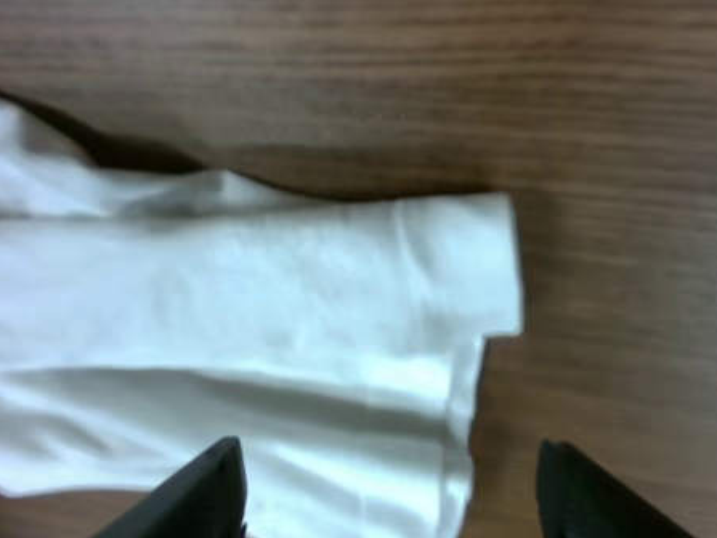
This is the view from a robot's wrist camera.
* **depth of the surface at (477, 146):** 11 centimetres
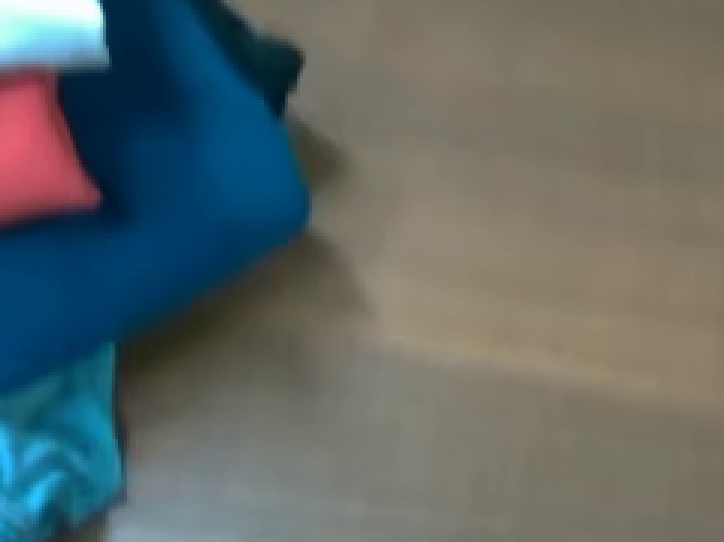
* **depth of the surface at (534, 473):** 38 centimetres
